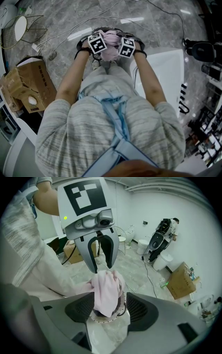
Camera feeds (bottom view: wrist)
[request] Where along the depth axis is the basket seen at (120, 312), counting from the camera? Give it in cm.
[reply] about 36.5 cm
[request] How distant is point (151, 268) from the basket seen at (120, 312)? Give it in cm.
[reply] about 149.7 cm
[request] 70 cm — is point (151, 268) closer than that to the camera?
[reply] no
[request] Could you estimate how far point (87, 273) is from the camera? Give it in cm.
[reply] about 107.5 cm
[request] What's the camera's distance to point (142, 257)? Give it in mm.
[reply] about 1406 mm
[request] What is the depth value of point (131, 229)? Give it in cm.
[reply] about 193.1 cm
